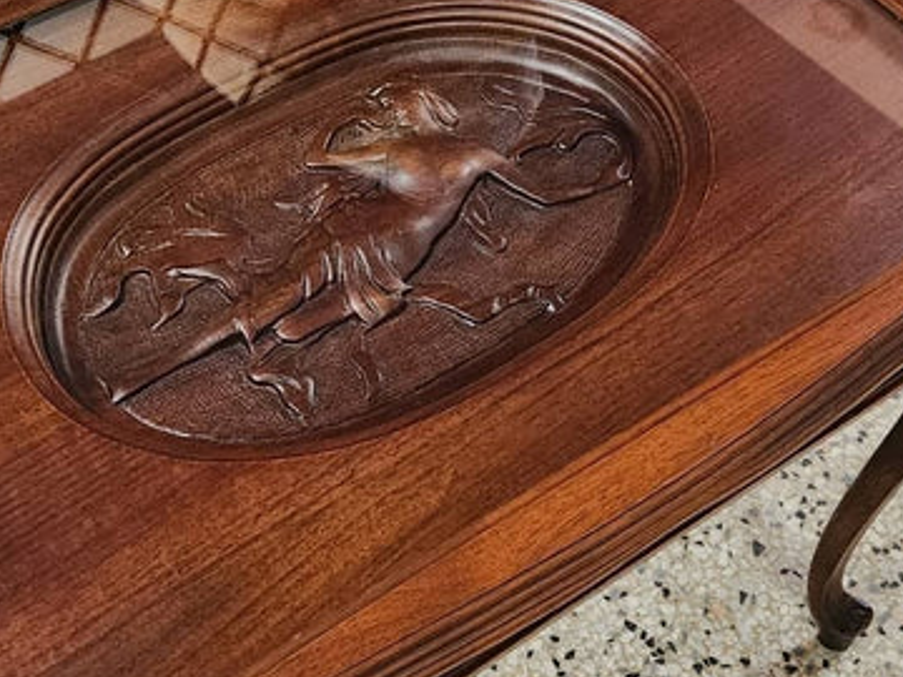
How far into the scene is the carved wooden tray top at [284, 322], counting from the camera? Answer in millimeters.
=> The carved wooden tray top at [284, 322] sits about 925 millimeters away.
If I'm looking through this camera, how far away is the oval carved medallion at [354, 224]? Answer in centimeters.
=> The camera is 95.3 centimeters from the oval carved medallion at [354, 224].
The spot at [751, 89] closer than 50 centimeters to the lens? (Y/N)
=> N
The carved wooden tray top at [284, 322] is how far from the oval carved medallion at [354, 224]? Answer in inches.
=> Straight line: 2.2 inches.
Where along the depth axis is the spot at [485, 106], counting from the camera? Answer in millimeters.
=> The depth is 1001 millimeters.
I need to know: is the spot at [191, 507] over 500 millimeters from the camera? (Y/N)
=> Y
